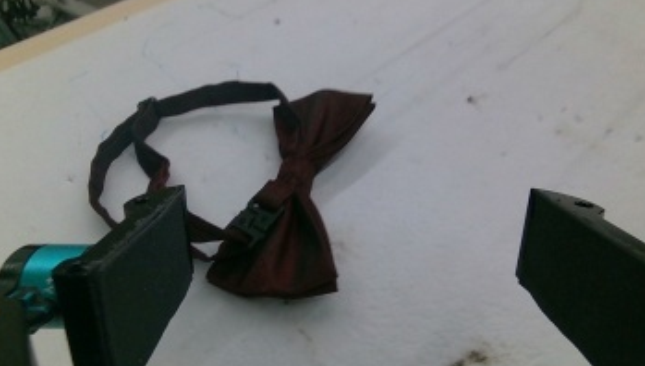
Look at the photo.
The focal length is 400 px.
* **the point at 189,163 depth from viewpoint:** 21.8 centimetres.
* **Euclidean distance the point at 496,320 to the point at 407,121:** 11.8 centimetres.
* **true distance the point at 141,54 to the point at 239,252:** 19.4 centimetres.
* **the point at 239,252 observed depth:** 16.6 centimetres.
